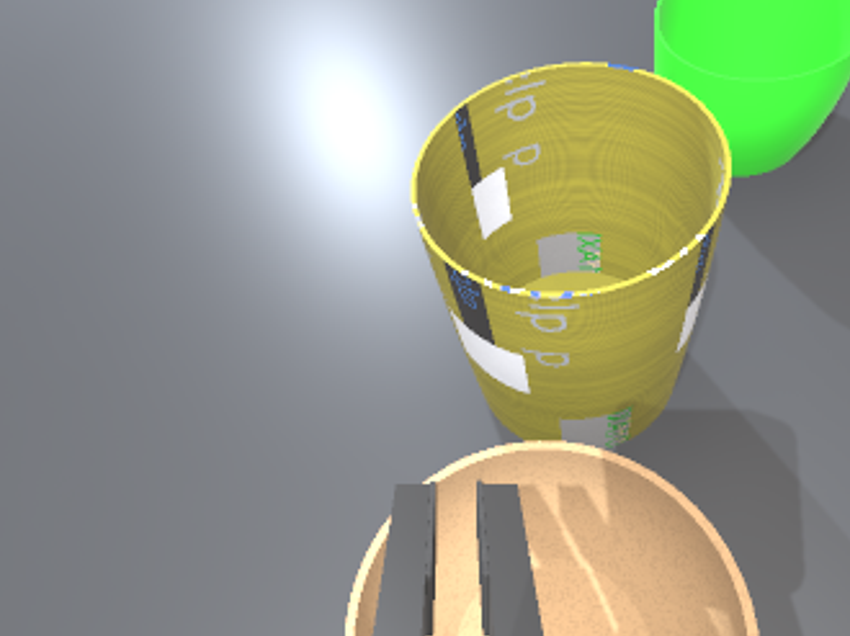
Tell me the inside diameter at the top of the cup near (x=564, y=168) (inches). roughly 3.0 inches
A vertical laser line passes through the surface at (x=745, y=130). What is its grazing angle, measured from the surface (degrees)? roughly 8 deg
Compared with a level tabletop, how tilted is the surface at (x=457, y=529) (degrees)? roughly 66 deg
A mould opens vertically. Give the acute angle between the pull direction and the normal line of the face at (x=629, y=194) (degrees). roughly 88 deg
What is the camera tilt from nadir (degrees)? roughly 36 deg
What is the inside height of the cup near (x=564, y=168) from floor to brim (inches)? roughly 3.4 inches
